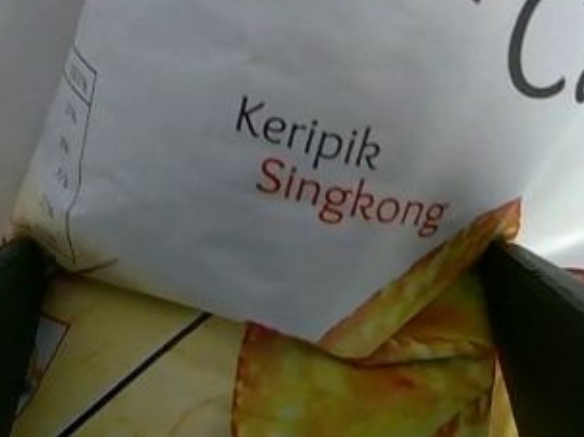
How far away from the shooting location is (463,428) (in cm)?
13.1

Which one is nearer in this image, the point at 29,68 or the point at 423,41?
the point at 423,41

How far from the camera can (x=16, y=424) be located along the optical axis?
0.427ft

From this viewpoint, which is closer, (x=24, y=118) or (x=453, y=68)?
(x=453, y=68)

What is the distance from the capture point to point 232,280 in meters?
0.119

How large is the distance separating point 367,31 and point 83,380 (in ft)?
0.241

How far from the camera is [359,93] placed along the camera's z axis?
0.357 ft

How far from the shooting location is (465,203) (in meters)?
0.123

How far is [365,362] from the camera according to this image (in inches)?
4.99

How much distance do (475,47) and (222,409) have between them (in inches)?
2.74

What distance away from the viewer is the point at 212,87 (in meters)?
0.106

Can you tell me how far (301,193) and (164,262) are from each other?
0.080 ft

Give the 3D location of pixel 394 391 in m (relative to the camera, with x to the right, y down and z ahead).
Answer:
(0.017, 0.029, 0.128)

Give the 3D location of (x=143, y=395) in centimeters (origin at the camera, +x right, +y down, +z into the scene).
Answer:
(-2.4, 2.9, 12.5)

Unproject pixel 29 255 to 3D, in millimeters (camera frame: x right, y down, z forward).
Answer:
(-49, 7, 140)

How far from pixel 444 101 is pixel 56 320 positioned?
0.075 metres

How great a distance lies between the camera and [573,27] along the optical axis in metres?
0.117

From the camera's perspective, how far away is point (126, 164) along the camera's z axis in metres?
0.112

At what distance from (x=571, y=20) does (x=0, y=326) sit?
10.5 centimetres

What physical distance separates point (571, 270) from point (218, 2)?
0.292 ft
